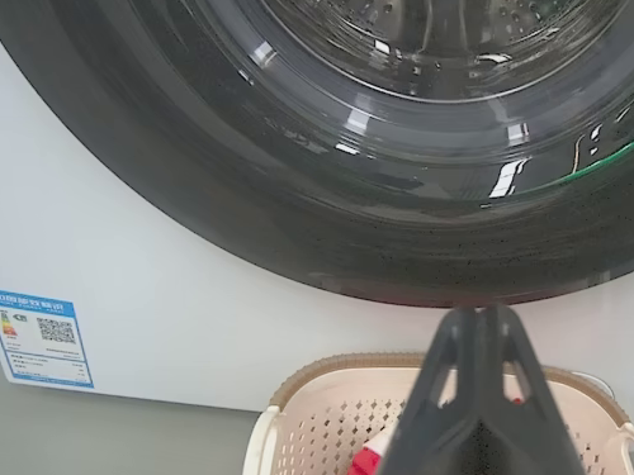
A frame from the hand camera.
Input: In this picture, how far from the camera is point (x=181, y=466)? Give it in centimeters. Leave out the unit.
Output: 59.4
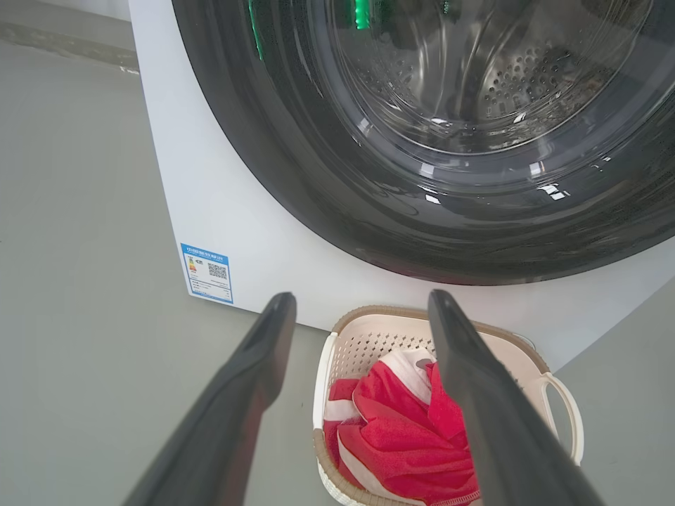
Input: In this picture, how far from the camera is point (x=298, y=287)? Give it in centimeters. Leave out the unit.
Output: 50.6
